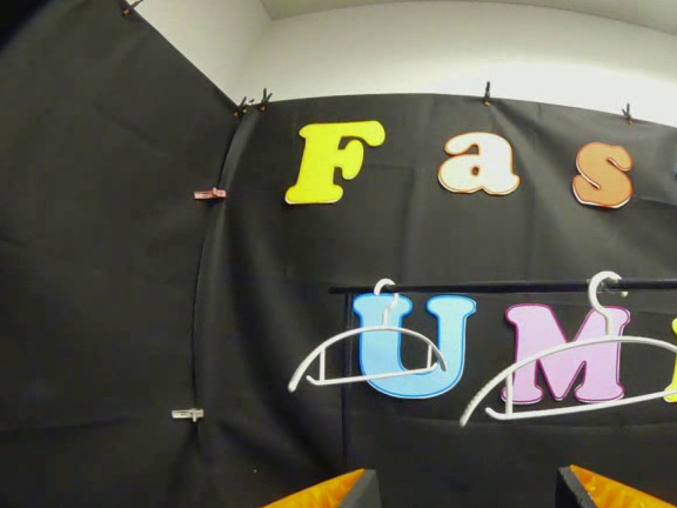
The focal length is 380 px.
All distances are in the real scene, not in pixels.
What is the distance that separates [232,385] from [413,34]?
5.773 ft

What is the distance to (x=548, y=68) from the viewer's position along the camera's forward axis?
1.207 meters

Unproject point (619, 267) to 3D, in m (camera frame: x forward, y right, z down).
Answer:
(0.835, 0.776, 0.022)

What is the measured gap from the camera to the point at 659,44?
3.467ft

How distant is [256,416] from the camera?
100.8 centimetres

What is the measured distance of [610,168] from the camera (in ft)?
2.969

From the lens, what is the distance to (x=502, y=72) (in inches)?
49.24

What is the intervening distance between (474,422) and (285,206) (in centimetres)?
86.2

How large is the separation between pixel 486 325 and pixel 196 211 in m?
0.903

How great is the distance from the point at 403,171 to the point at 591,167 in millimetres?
575

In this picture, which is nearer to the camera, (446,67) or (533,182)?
(533,182)

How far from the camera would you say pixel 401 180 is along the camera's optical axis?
1052mm

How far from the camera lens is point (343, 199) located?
42.30 inches

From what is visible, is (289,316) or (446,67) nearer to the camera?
(289,316)

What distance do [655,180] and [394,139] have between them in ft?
2.772

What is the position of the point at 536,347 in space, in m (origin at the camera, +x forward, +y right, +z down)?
(0.832, 0.498, 0.270)

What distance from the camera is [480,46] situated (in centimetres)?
135.8

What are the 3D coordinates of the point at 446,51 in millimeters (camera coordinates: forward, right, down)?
(1393, 373, -1029)

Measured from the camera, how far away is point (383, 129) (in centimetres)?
111.0

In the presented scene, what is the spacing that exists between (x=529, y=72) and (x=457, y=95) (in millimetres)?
450
